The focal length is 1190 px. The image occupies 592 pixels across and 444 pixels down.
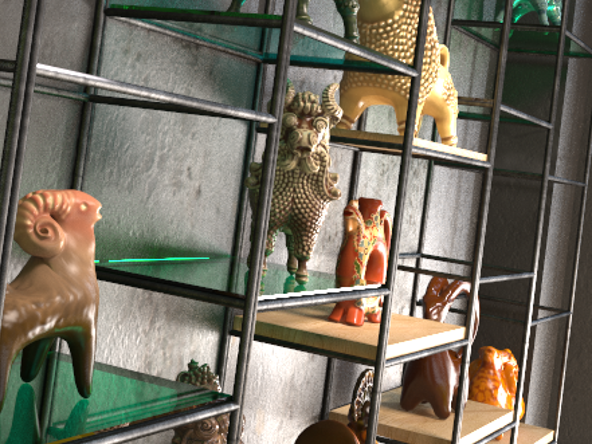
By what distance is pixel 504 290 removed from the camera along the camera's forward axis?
11.0 ft

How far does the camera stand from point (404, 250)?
279 cm

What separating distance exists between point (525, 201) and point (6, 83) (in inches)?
86.9

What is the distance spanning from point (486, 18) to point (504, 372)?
911 millimetres

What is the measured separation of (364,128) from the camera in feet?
7.95

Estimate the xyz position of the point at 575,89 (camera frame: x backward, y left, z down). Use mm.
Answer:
(-3399, -773, -374)

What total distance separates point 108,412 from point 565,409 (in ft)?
8.40

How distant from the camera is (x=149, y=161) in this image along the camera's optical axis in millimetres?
1675

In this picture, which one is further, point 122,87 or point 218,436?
point 218,436

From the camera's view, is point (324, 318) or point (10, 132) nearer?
point (10, 132)

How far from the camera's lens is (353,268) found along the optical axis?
2070mm

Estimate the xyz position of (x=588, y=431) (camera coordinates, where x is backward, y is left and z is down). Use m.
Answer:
(-3.55, -0.82, 0.58)

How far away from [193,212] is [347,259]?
1.17ft

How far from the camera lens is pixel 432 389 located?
99.4 inches

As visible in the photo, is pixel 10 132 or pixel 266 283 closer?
pixel 10 132

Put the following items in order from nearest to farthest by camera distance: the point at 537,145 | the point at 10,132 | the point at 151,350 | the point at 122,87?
the point at 10,132 → the point at 122,87 → the point at 151,350 → the point at 537,145

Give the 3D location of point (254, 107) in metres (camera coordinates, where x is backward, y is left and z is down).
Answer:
(-1.95, 0.07, -0.19)

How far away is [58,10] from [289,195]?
408 mm

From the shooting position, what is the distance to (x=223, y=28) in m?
1.57

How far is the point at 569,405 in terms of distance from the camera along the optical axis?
141 inches

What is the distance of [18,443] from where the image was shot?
105 cm

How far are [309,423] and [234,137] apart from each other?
2.36 feet

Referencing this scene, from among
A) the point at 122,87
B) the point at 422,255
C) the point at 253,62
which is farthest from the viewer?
the point at 422,255
